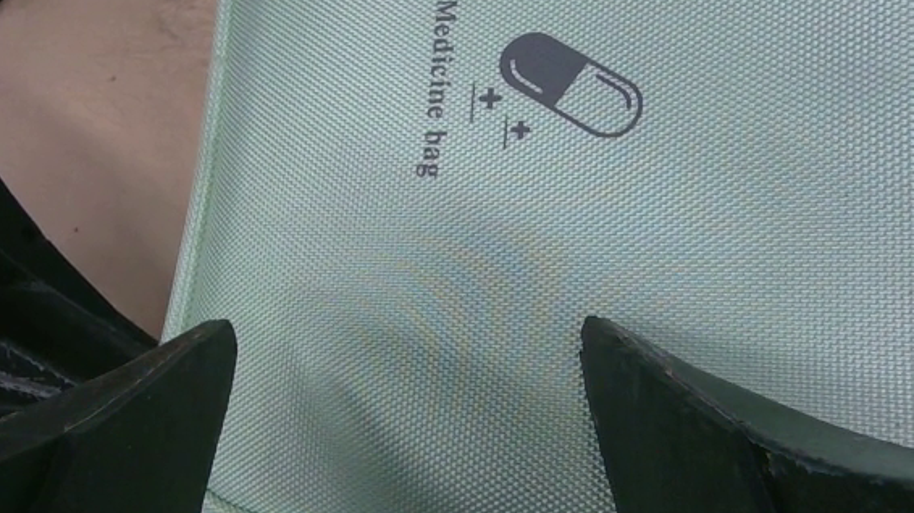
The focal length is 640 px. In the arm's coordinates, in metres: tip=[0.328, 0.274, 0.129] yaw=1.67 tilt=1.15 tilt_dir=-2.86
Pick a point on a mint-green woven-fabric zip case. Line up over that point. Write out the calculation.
Mint-green woven-fabric zip case: pixel (528, 97)
Going straight down, the gripper lands at: (428, 340)
Error right in the image ≈ 0.028 m
Error up in the image ≈ 0.063 m
Image right, in the arm's axes = (cos(yaw), sin(yaw)) = (cos(1.67), sin(1.67)) = (-0.099, 0.995)
Image up, in the arm's axes = (-sin(yaw), cos(yaw)) = (-0.995, -0.099)
Move = error right · image right + error up · image up = 0.028 · (-0.099, 0.995) + 0.063 · (-0.995, -0.099) = (-0.065, 0.022) m
Goal = tip + move = (0.328, 0.274) + (-0.065, 0.022) = (0.263, 0.296) m
Distance to move = √((-0.065)² + 0.022²) = 0.069 m
Lined up before the move (within 0.02 m)? 0.069 ≥ 0.02, so no
